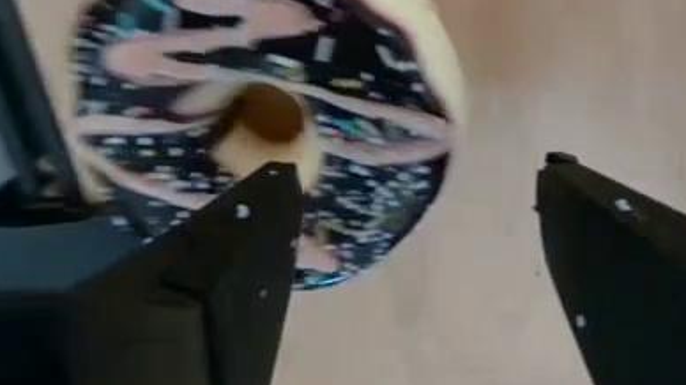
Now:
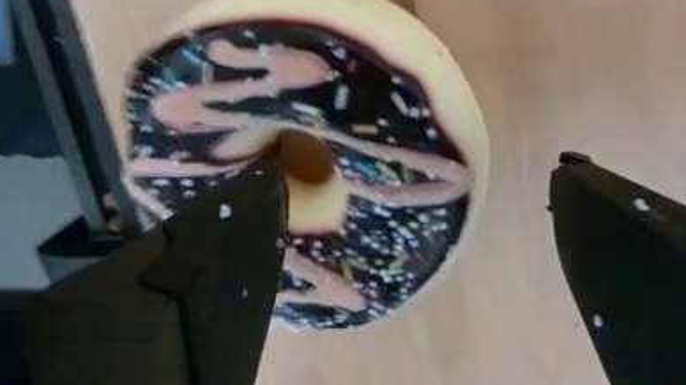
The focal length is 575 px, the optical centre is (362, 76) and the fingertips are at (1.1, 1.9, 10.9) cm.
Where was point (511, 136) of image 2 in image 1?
[483, 101]
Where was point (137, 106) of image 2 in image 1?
[86, 56]
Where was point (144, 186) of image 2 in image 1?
[93, 145]
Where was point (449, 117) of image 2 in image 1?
[434, 72]
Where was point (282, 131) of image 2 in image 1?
[251, 85]
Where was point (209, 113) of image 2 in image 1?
[171, 65]
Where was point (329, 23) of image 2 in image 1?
out of view
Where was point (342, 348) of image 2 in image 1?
[304, 309]
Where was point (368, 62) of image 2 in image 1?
[354, 12]
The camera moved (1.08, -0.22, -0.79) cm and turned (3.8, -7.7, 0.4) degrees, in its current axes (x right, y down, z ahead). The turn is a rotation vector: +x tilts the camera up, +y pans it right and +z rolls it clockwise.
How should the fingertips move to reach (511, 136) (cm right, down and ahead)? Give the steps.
Match in image 1: (483, 101)
Lens distortion: small
With the camera's turn undone = (483, 101) rotated by (-3.8, 7.7, -0.4) degrees = (568, 140)
Disparity in x = 568 − 511 = 57 px
Pixels from centre = 568 − 362 = 206 px
Depth = (focal length × move right − pixels from centre × move ahead) ÷ disparity = (575 × 1.08 − 206 × (-0.79)) ÷ 57 = (621 − (-162.74)) ÷ 57 = 783.74 ÷ 57 = 13.7 cm
Right of the camera = (x − centre x) × depth ÷ focal length = (511 − 362) × 13.7 ÷ 575 = 3.6 cm
Down from the camera = (y − centre y) × depth ÷ focal length = (136 − 76) × 13.7 ÷ 575 = 1.4 cm
Offset = (right, down, depth) − fingertips = (3.6, 1.4, 13.7) − (1.1, 1.9, 10.9) = (2.5, -0.5, 2.8) cm
Would the fingertips close on that exact spot? no
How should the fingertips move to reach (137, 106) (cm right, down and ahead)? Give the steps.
Match in image 1: (86, 56)
Lens distortion: small
With the camera's turn undone = (86, 56) rotated by (-3.8, 7.7, -0.4) degrees = (176, 96)
Disparity in x = 176 − 137 = 39 px
Pixels from centre = 176 − 362 = -186 px
Depth = (focal length × move right − pixels from centre × move ahead) ÷ disparity = (575 × 1.08 − (-186) × (-0.79)) ÷ 39 = (621 − 146.94) ÷ 39 = 474.06 ÷ 39 = 12.2 cm
Right of the camera = (x − centre x) × depth ÷ focal length = (137 − 362) × 12.2 ÷ 575 = -4.8 cm
Down from the camera = (y − centre y) × depth ÷ focal length = (106 − 76) × 12.2 ÷ 575 = 0.6 cm
Offset = (right, down, depth) − fingertips = (-4.8, 0.6, 12.2) − (1.1, 1.9, 10.9) = (-5.9, -1.3, 1.3) cm
Would the fingertips close on that exact spot? no
